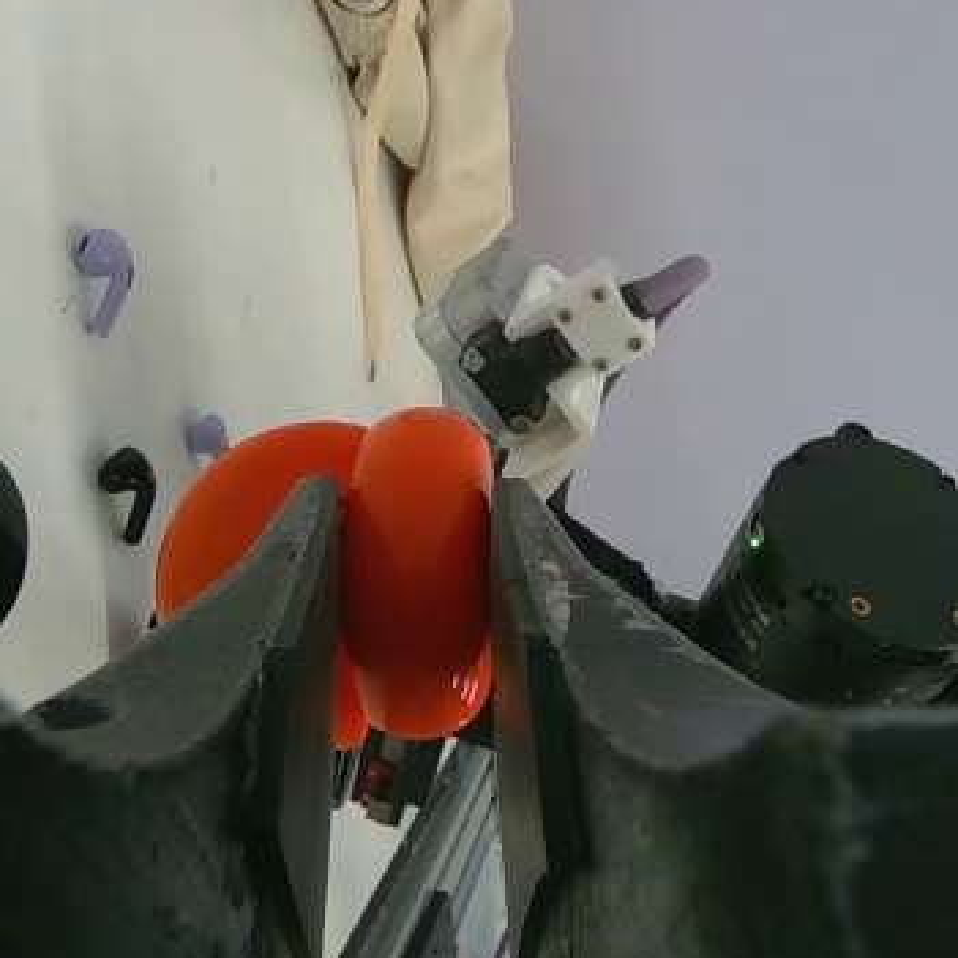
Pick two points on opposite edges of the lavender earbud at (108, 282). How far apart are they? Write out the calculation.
Real size ≈ 2.8 cm
Endpoints: (98, 229), (115, 320)
Apparent size = √((115 - 98)² + (320 - 229)²) = 93 px
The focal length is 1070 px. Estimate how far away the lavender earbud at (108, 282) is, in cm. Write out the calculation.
Depth = focal length × real size / apparent size = 1070 × 2.8 / 93 = 32.2 cm
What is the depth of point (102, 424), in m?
0.332
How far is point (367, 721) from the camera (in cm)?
15.2
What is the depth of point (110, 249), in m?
0.325
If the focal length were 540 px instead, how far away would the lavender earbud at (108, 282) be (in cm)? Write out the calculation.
Depth = focal length × real size / apparent size = 540 × 2.8 / 93 = 16.3 cm
